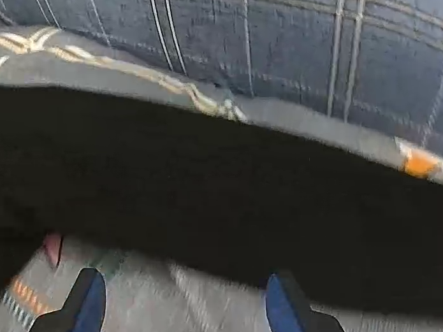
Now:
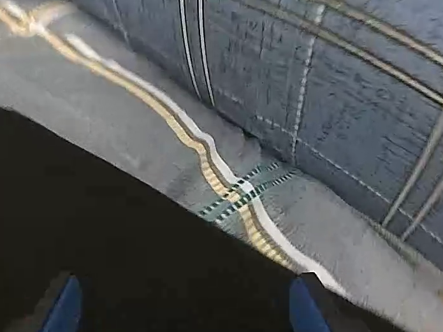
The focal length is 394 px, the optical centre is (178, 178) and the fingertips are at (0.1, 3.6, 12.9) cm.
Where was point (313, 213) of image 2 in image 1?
[277, 113]
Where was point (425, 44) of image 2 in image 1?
out of view
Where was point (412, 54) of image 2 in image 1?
out of view
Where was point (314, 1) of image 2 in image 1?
out of view
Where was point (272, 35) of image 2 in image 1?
[220, 4]
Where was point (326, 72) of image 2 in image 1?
[260, 18]
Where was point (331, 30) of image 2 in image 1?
out of view
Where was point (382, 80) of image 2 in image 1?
[294, 11]
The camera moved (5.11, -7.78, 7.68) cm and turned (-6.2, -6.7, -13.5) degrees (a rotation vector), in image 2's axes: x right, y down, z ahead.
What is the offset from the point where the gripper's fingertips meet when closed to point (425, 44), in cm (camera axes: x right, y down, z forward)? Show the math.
In image 1: out of view, so can't triangulate
Depth by eye ≈ 13.8 cm
Right of the camera ≈ 10.7 cm
Down from the camera ≈ -5.8 cm
From the fingertips = (right, down, depth) − fingertips = (10.7, -5.8, 13.8) − (0.1, 3.6, 12.9) = (10.6, -9.4, 0.9) cm
Would closing now pinch that exact spot? no
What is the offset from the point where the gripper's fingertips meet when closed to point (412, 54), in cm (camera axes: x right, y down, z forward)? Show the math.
In image 1: out of view, so can't triangulate
Depth by eye ≈ 14.4 cm
Right of the camera ≈ 10.3 cm
Down from the camera ≈ -5.4 cm
From the fingertips = (right, down, depth) − fingertips = (10.3, -5.4, 14.4) − (0.1, 3.6, 12.9) = (10.2, -9.0, 1.5) cm
Would closing now pinch that exact spot? no
